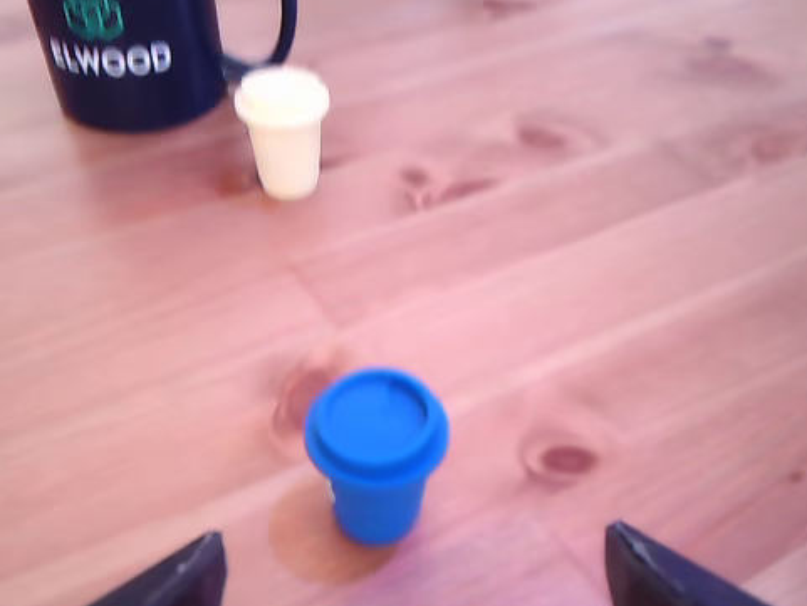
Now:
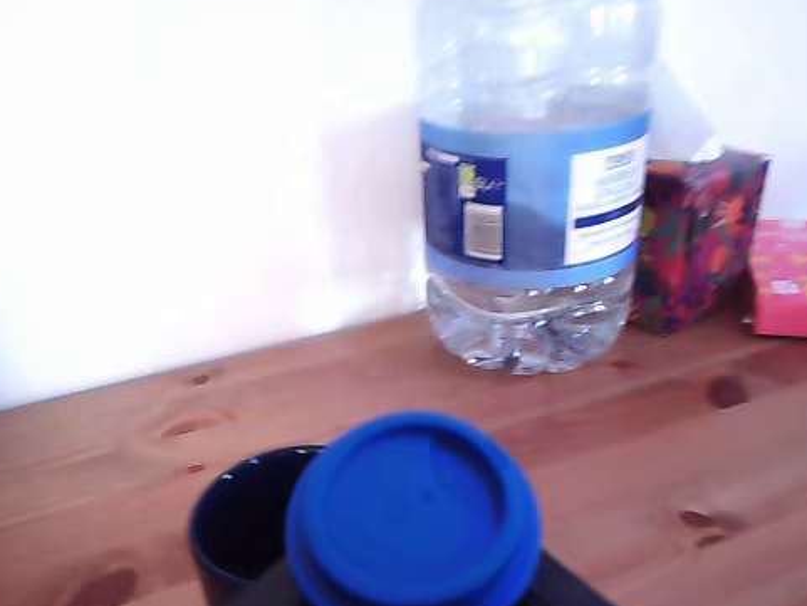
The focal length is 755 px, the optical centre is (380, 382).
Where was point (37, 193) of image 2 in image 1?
out of view
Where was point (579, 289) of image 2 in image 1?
out of view
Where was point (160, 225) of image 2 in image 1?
out of view
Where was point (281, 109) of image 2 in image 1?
out of view
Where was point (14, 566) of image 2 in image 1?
out of view
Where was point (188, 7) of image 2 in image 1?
out of view
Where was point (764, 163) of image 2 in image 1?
out of view
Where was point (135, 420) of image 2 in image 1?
out of view
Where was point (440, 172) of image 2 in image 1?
out of view
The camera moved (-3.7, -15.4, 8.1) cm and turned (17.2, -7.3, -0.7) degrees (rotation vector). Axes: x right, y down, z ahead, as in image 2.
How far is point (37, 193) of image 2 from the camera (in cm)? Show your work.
In image 1: out of view, so can't triangulate
Depth ~ 49.4 cm
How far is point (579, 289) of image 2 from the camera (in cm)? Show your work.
In image 1: out of view, so can't triangulate
Depth ~ 50.3 cm
